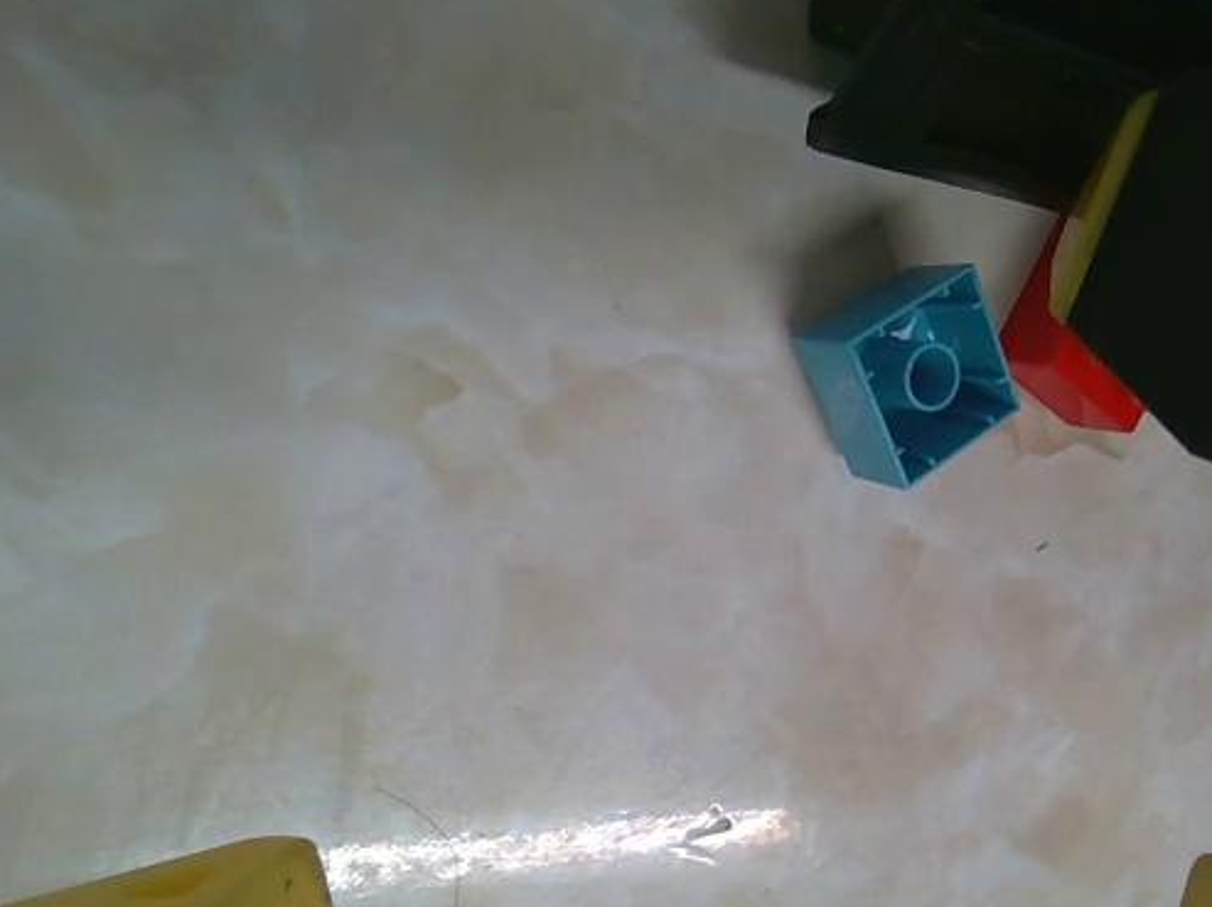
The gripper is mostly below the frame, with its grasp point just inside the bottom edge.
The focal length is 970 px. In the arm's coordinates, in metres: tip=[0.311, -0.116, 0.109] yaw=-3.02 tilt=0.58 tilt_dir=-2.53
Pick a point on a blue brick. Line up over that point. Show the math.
Blue brick: at (925, 377)
Going straight down, the gripper lands at: (490, 640)
Gap right in the picture ≈ 0.081 m
Gap up in the picture ≈ 0.046 m
Picture right, in the arm's axes = (cos(yaw), sin(yaw)) = (cos(-3.02), sin(-3.02)) = (-0.993, -0.121)
Picture up, in the arm's axes = (-sin(yaw), cos(yaw)) = (0.121, -0.993)
Move = gap right × picture right + gap up × picture up = 0.081 × (-0.993, -0.121) + 0.046 × (0.121, -0.993) = (-0.075, -0.055) m
New position = tip + move = (0.311, -0.116) + (-0.075, -0.055) = (0.236, -0.171) m
Distance to move = √((-0.075)² + (-0.055)²) = 0.093 m
Lined up before the move (within 0.02 m)? 0.093 ≥ 0.02, so no
